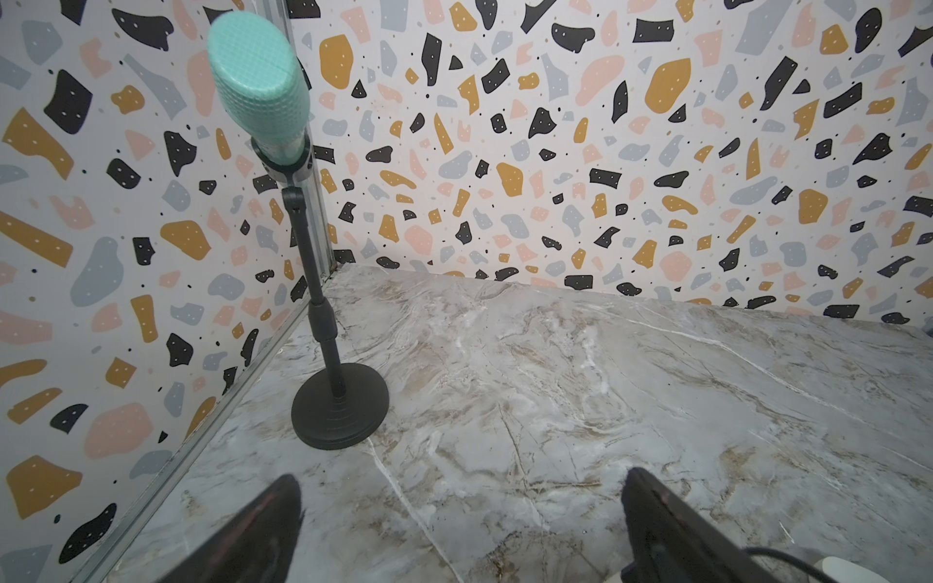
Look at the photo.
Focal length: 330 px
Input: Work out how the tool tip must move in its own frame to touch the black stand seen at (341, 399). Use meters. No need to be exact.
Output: Move the gripper 0.14 m left, 0.18 m down and 0.25 m forward.
